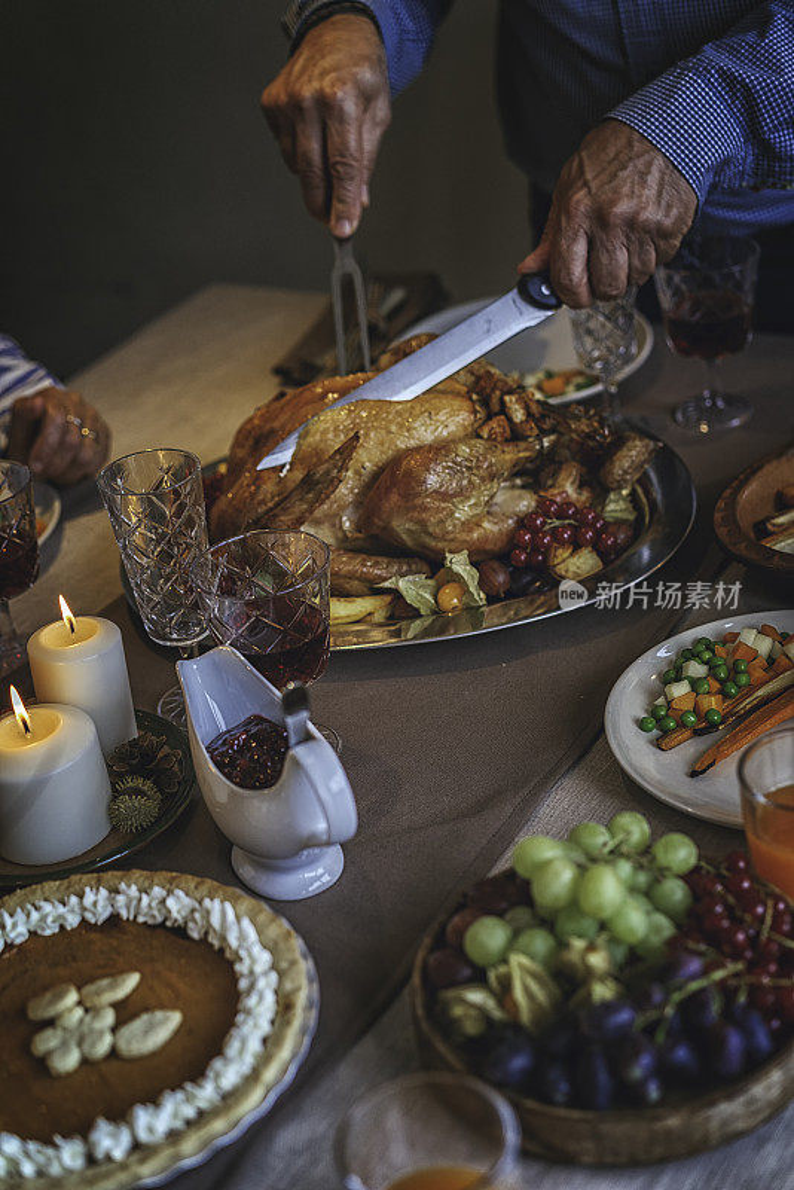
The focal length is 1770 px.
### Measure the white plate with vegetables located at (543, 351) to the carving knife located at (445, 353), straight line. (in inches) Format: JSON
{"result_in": 15.1}

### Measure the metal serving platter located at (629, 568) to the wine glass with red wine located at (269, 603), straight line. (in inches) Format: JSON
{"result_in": 11.7}

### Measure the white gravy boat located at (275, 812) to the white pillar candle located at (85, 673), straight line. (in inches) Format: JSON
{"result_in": 7.5}

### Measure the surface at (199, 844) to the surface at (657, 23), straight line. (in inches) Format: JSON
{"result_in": 33.6}

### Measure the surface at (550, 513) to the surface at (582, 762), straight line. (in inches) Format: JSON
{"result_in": 9.7}

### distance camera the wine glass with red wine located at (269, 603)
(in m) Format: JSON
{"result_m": 1.127}

